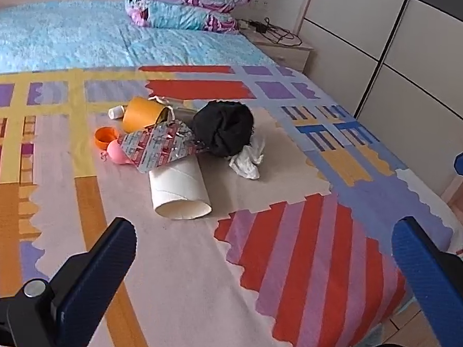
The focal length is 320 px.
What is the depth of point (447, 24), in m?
1.54
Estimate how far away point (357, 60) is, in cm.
210.0
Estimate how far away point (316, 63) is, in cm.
239.7
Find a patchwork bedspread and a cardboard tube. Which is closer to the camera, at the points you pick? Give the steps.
Patchwork bedspread: pixel (217, 327), depth ≈ 21.9 cm
Cardboard tube: pixel (177, 184), depth ≈ 29.3 cm
Comparison: 21.9 < 29.3
Answer: patchwork bedspread
